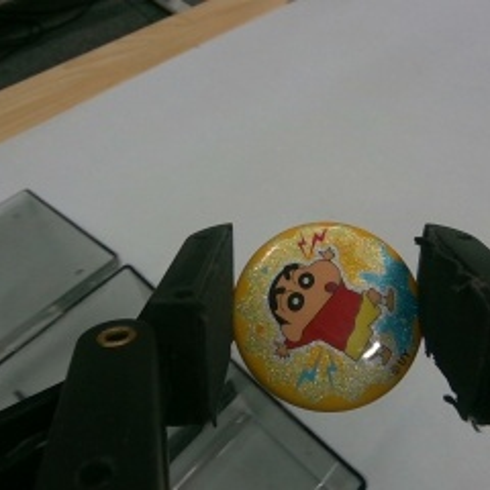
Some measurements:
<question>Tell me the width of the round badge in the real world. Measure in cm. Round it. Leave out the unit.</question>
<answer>4</answer>
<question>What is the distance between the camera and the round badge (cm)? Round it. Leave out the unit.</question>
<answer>9</answer>
